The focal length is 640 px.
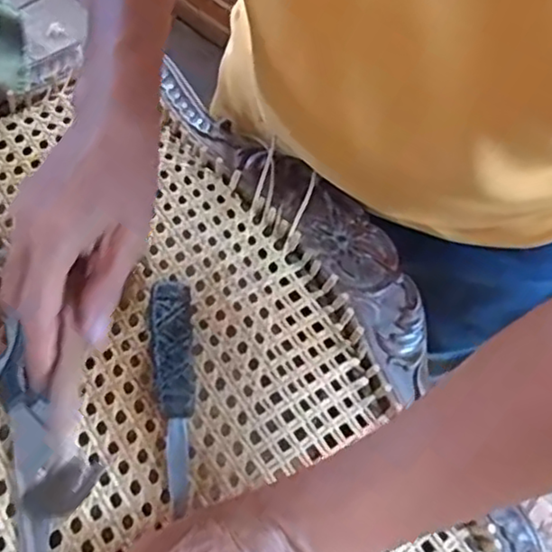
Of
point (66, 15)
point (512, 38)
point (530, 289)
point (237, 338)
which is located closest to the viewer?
point (512, 38)

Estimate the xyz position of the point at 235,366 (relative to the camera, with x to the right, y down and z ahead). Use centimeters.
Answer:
(-3.0, 6.0, 43.6)

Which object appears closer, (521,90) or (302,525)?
(521,90)

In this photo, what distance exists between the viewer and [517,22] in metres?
0.269

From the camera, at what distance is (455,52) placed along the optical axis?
293 millimetres

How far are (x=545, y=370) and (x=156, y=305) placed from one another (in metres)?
0.225

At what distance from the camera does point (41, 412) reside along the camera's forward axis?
0.378 m

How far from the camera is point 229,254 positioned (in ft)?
1.556

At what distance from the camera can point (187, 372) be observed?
15.88 inches

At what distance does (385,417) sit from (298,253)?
131 mm

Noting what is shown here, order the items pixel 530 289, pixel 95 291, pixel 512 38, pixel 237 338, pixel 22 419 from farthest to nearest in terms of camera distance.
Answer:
pixel 530 289 > pixel 237 338 > pixel 22 419 > pixel 95 291 > pixel 512 38

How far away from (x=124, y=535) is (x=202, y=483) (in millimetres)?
55

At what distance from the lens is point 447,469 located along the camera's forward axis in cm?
32.1

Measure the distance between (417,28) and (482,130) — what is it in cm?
7.2

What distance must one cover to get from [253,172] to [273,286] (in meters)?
0.100

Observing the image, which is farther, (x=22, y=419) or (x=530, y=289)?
(x=530, y=289)

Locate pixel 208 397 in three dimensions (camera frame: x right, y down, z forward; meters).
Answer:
(-0.047, 0.079, 0.421)

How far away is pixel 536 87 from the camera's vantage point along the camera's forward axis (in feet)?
0.980

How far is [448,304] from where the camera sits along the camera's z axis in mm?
593

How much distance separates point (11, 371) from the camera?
37.5 cm

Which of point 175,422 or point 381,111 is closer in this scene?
point 381,111

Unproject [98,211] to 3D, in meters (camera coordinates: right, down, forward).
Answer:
(-0.095, -0.034, 0.324)

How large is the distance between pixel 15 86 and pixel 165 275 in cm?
19.7
